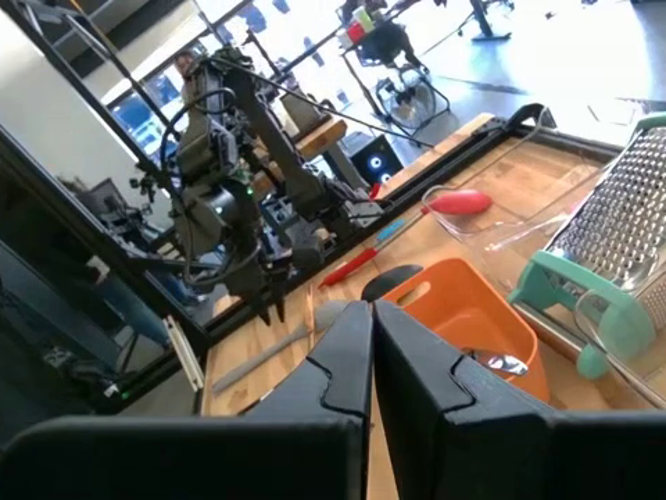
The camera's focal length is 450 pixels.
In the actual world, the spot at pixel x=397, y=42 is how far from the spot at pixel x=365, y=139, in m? 1.564 metres
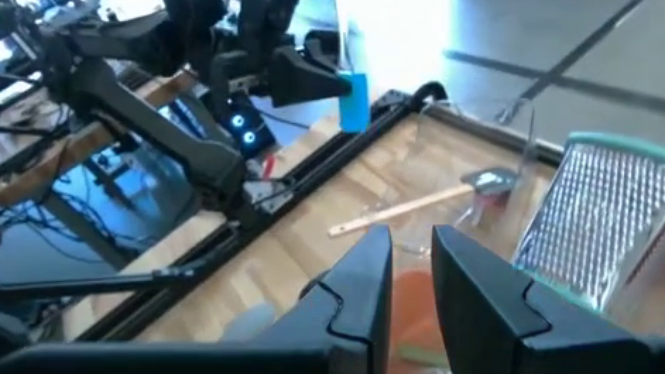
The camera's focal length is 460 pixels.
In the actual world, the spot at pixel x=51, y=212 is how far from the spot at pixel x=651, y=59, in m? 2.461 metres
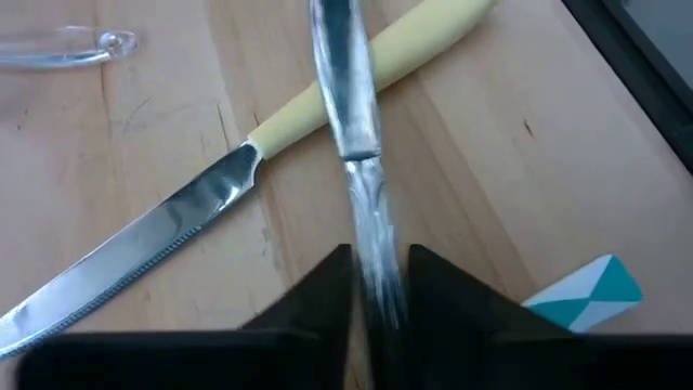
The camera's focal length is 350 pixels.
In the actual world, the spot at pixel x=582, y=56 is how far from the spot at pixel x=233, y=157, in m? 0.116 metres
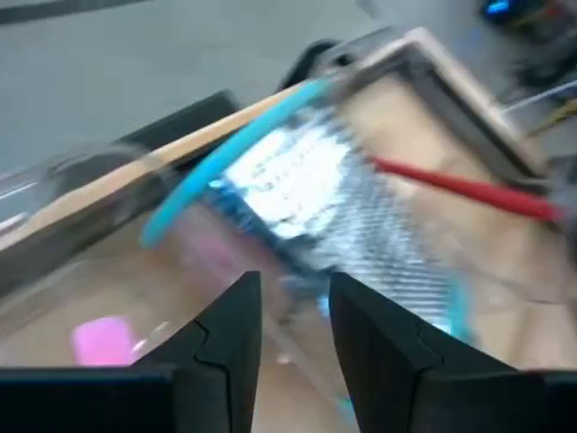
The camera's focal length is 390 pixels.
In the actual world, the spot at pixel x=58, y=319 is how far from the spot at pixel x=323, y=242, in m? 0.163 metres
